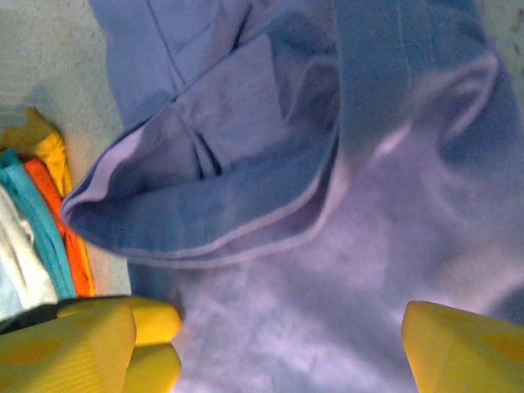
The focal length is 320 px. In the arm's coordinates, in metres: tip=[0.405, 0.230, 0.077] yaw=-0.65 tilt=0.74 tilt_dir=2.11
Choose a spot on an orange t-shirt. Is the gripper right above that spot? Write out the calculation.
Orange t-shirt: pixel (37, 169)
Spot straight below the gripper: (350, 262)
Gap right in the image ≈ -0.326 m
Gap up in the image ≈ 0.021 m
Image right, in the arm's axes = (cos(yaw), sin(yaw)) = (cos(-0.65), sin(-0.65)) = (0.796, -0.605)
Image up, in the arm's axes = (-sin(yaw), cos(yaw)) = (0.605, 0.796)
Move = gap right · image right + gap up · image up = -0.326 · (0.796, -0.605) + 0.021 · (0.605, 0.796) = (-0.247, 0.214) m
New position = tip + move = (0.405, 0.230) + (-0.247, 0.214) = (0.158, 0.444) m
Length of the move = √((-0.247)² + 0.214²) = 0.327 m
Lined up (within 0.02 m)? 0.327 ≥ 0.02, so no
